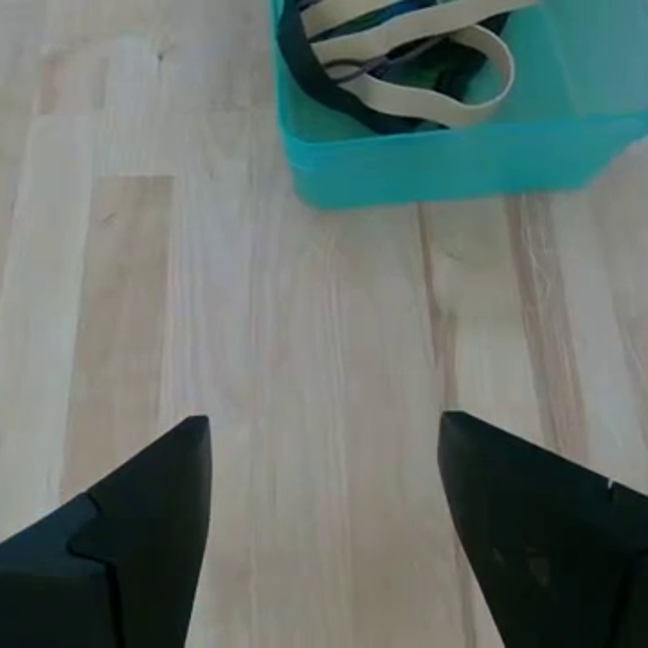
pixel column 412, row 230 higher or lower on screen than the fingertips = higher
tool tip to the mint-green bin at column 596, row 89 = 31.5 cm
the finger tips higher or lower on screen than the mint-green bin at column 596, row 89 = lower
